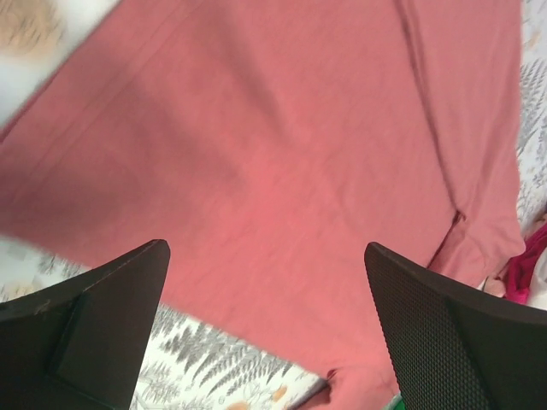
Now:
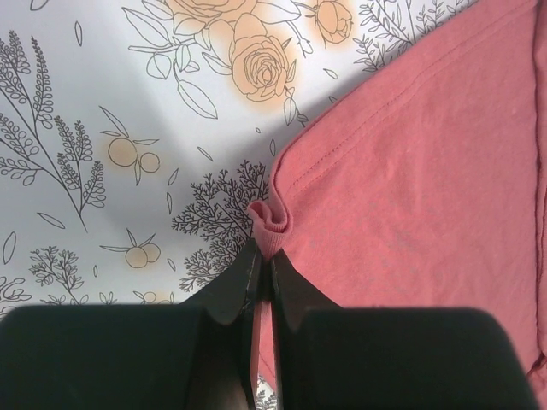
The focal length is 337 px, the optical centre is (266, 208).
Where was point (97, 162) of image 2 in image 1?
out of view
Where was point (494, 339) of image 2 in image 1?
on the gripper
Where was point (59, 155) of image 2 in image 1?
out of view
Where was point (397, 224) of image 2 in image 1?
[261, 138]
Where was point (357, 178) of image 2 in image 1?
[192, 104]
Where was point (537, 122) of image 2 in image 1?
out of view
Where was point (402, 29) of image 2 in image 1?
out of view
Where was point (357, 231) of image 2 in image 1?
[218, 159]
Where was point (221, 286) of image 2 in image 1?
on the gripper
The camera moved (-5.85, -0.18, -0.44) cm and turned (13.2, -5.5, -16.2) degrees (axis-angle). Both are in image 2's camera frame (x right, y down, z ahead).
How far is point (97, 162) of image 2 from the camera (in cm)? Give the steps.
Same point in image 1: out of view, so can't triangulate
Estimated depth ~ 13.0 cm
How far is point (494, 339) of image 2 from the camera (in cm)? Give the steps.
Same point in image 1: it moves with the camera, so can't triangulate
Estimated depth ~ 3.2 cm
